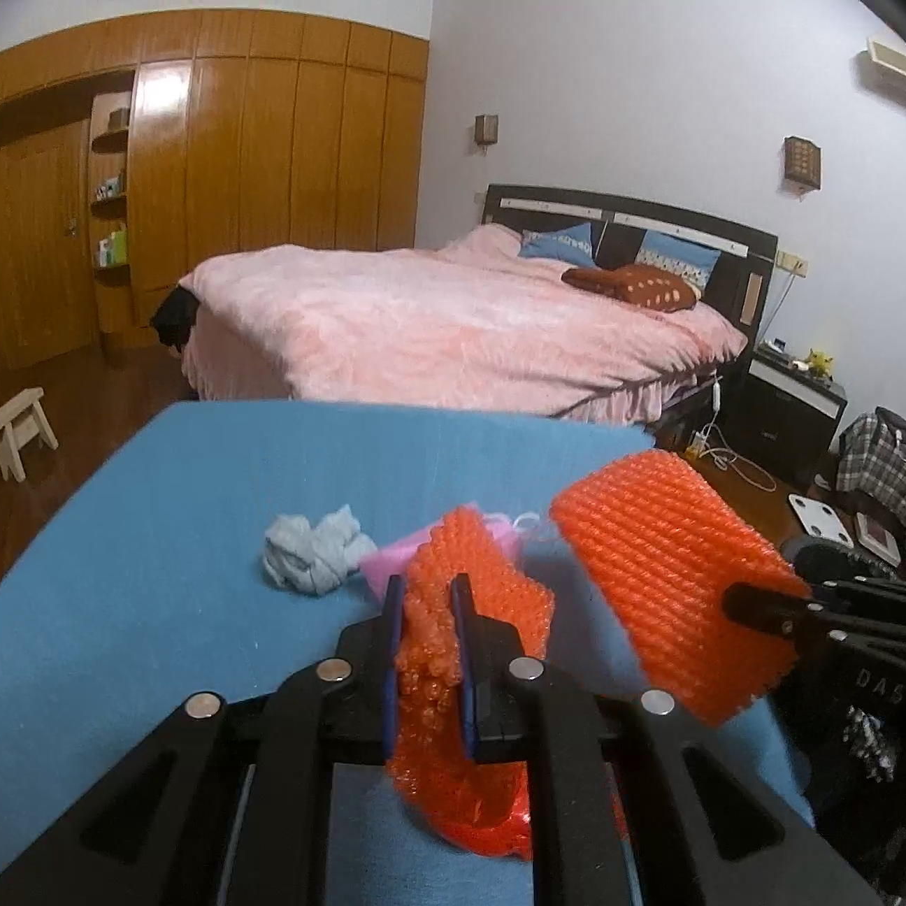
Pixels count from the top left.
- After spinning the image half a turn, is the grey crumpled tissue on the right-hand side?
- Yes.
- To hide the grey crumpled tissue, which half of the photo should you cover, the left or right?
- Left.
